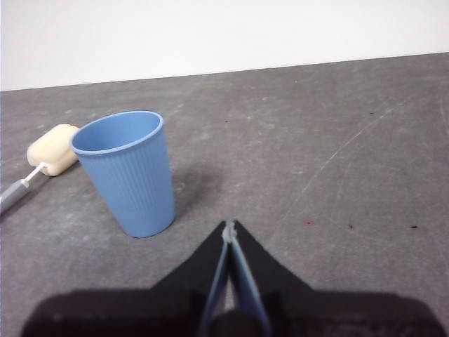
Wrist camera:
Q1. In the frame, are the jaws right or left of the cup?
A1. right

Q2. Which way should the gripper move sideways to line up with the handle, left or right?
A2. left

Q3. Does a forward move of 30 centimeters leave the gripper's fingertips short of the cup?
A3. No.

